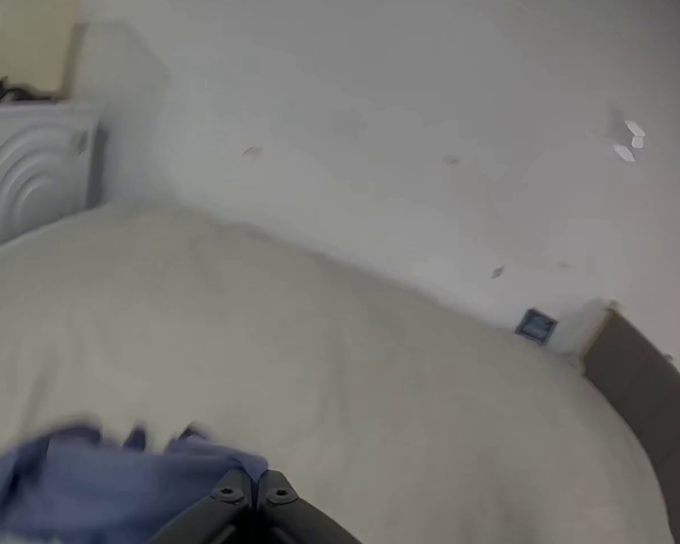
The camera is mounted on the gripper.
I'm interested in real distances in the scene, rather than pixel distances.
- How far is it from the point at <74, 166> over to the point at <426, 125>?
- 1.205 m or so.
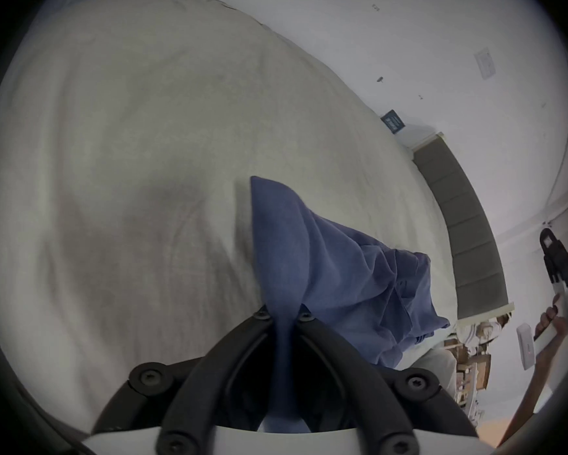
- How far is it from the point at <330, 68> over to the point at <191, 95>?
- 0.985 m or so.
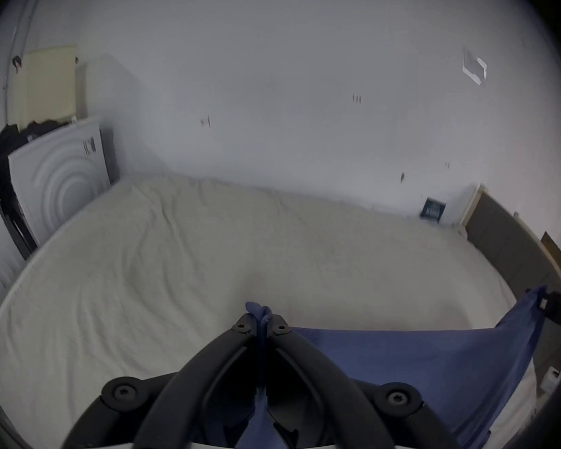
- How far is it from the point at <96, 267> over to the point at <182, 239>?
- 0.258 m or so.
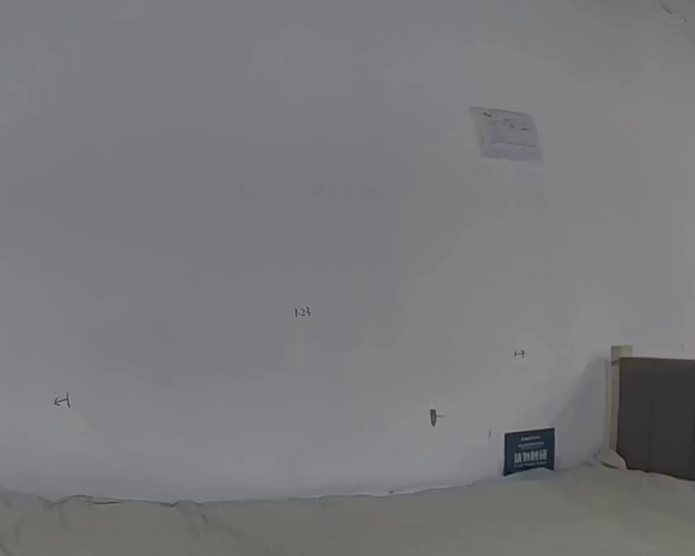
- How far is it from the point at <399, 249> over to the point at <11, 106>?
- 1.197 m or so.
